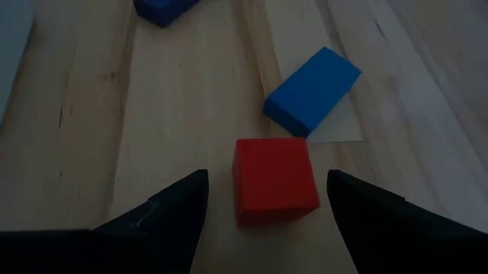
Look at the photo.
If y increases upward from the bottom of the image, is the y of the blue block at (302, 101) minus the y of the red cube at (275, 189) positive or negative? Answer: positive
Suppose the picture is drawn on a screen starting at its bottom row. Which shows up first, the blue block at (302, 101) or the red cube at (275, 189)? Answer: the red cube
